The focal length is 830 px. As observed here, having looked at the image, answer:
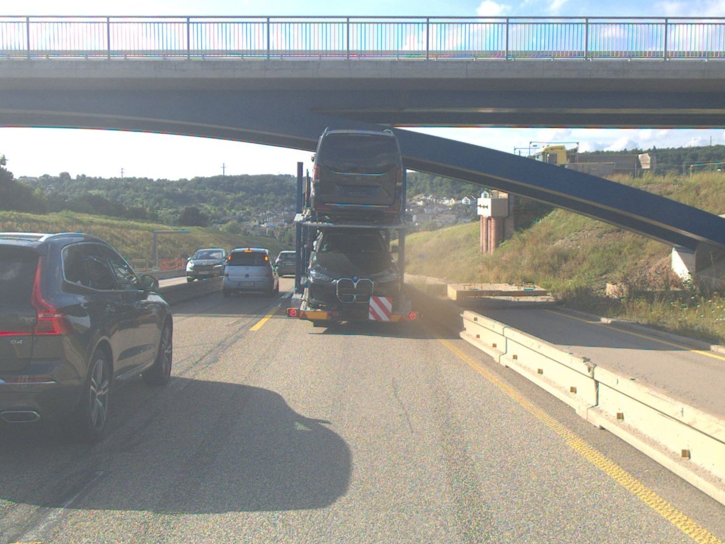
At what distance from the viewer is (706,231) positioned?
95.5 ft

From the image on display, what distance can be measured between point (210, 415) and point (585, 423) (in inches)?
137

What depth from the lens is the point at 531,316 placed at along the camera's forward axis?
20180 mm

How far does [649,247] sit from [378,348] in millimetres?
30475

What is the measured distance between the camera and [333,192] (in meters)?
16.2

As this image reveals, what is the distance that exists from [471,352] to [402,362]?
179 cm

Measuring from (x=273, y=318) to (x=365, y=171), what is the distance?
180 inches

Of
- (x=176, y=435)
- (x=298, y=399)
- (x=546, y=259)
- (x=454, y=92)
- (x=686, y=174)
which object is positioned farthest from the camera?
(x=686, y=174)

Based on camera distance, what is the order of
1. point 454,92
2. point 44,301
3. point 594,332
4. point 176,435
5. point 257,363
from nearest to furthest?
point 44,301, point 176,435, point 257,363, point 594,332, point 454,92

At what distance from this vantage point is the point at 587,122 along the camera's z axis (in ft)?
111

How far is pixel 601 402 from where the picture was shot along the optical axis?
7.94m

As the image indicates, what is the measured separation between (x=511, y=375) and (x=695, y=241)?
86.9 ft

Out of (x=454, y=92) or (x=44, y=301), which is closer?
(x=44, y=301)

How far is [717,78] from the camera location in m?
26.1

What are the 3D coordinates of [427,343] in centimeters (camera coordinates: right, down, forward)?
(111, 117, 1431)

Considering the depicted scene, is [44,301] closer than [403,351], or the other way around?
[44,301]

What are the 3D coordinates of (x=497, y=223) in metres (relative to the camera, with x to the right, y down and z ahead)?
(9.63, -3.30, 59.98)

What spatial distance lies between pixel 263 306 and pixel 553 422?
16091mm

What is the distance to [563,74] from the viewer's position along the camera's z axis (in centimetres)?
2591

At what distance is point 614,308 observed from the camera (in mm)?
20886

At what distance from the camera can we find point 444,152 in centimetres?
2859

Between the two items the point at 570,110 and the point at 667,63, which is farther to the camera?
the point at 570,110

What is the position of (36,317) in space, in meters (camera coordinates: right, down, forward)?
(-2.13, 0.29, 5.40)
